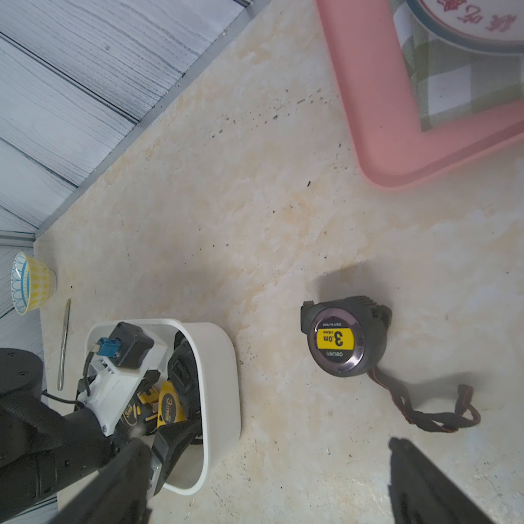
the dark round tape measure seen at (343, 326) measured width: 2.5 in
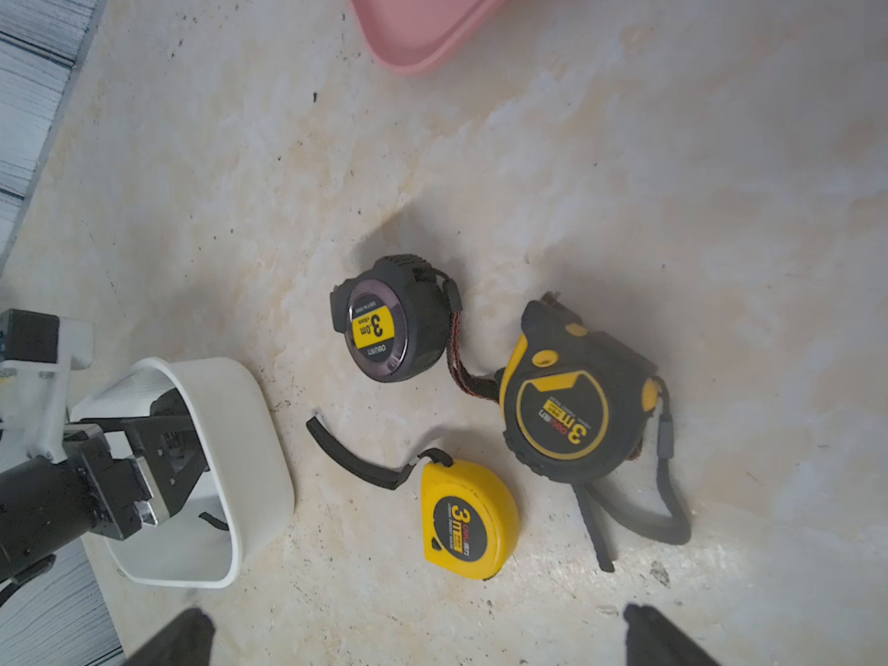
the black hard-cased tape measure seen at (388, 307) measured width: 2.5 in
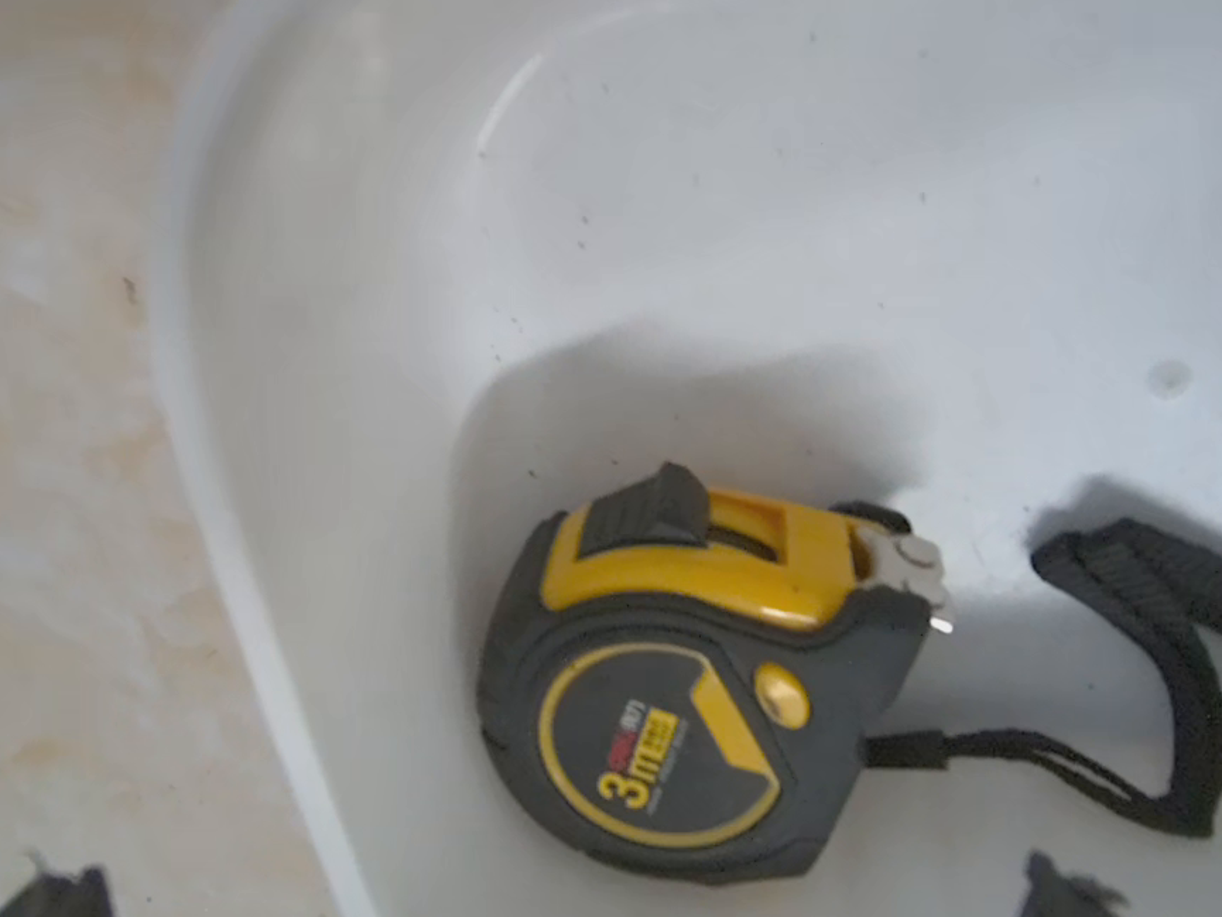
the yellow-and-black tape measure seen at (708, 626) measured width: 2.2 in
